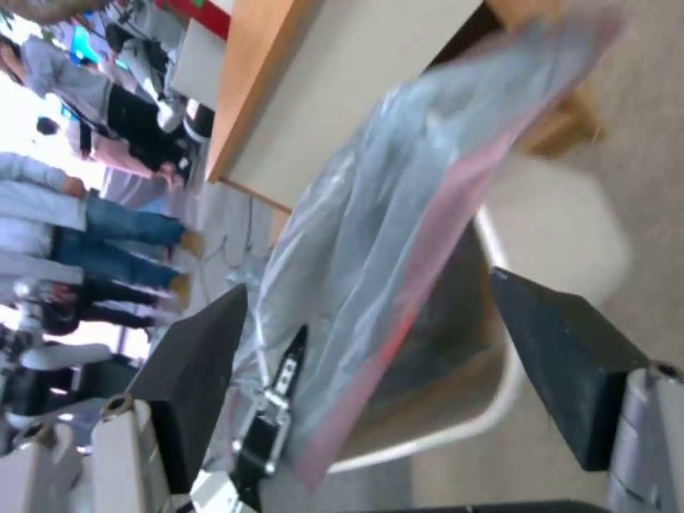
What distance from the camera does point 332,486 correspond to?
0.820 metres

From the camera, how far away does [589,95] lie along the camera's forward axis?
1.695ft

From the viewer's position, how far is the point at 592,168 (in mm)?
497

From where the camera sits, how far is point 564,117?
50.7 cm

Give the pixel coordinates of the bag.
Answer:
(398, 234)
